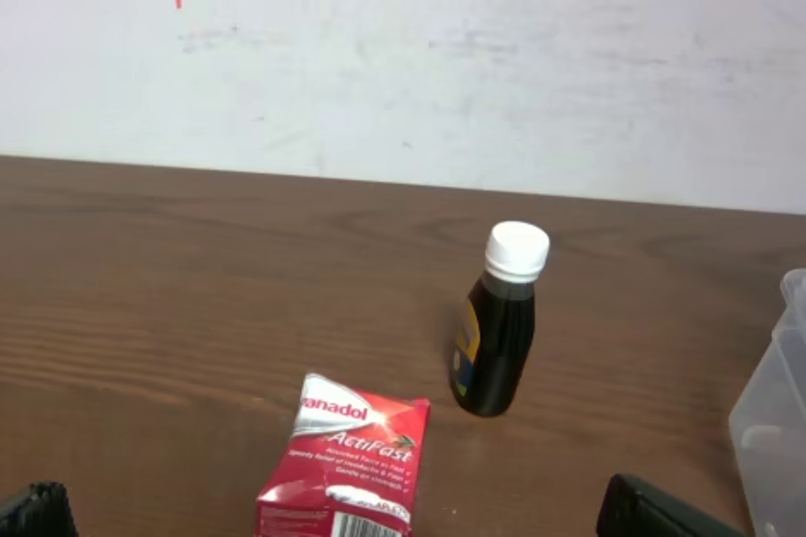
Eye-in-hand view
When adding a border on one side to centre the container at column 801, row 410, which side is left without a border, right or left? Left.
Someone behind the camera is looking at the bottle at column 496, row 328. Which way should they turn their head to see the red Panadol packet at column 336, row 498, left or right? Left.
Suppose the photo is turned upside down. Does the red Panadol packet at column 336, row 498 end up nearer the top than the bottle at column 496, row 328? Yes.
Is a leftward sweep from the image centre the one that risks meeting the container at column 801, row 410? No.
